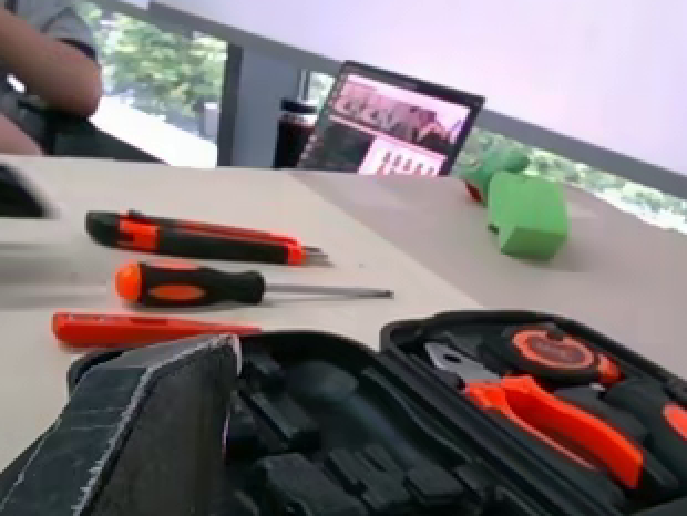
Operator: is the point at (83, 273) behind the point at (606, 151) depth-wise
[A] No [B] Yes
Robot: A
Operator: Could you work out the distance between the point at (606, 151) and the point at (486, 362)?
[A] 75.5 cm [B] 35.3 cm [C] 161.3 cm [D] 16.5 cm
Robot: A
Operator: Let me check the distance from the point at (58, 457) to the point at (114, 226).
[A] 12.2 cm [B] 52.6 cm [C] 25.3 cm
Robot: B
Operator: Can you tell how far the point at (242, 417) is from the camera?
[A] 19.2 cm [B] 36.1 cm
Robot: B
Operator: So which is further, the point at (114, 226) or the point at (58, 457)?
[A] the point at (114, 226) [B] the point at (58, 457)
Robot: A
